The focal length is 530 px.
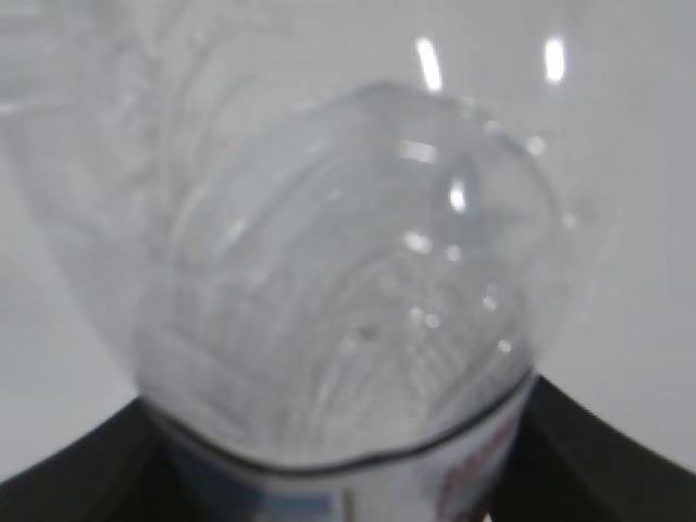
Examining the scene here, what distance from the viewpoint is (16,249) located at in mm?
310

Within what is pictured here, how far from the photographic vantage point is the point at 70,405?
0.298 m

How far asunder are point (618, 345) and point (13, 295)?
1.104 feet

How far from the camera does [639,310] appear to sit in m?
0.287

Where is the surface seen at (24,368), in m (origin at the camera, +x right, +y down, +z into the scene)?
(-0.182, 0.071, 0.301)

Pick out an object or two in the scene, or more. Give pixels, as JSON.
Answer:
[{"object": "bottle", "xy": [348, 295]}]

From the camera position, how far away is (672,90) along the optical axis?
0.975ft

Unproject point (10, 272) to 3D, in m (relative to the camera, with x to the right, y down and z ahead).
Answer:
(-0.196, 0.018, 0.310)

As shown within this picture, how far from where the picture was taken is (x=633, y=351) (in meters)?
0.284

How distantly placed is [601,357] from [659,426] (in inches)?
1.63

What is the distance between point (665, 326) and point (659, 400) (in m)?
0.038

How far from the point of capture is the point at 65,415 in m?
0.297

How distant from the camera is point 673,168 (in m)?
0.291

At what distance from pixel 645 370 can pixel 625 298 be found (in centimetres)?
3.8

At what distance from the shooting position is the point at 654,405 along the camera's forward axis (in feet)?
0.899
